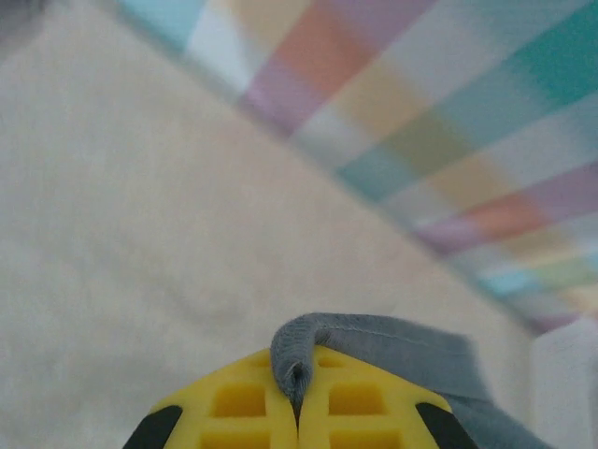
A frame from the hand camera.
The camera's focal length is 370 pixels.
**Question:** Please tell me whether the surface at 411,130 or the surface at 202,294 is farther from the camera.
**Answer:** the surface at 411,130

**Question:** So how far away from us is the surface at 400,65 in this picture? I need it in cm.
**Answer:** 39.0 cm

**Question:** Report the depth difference of the surface at 163,116 with respect to the surface at 149,308. I need it in cm.
**Answer:** 6.9 cm

**Question:** what depth is the surface at 225,135 at
I need it in cm.
**Answer:** 45.0 cm

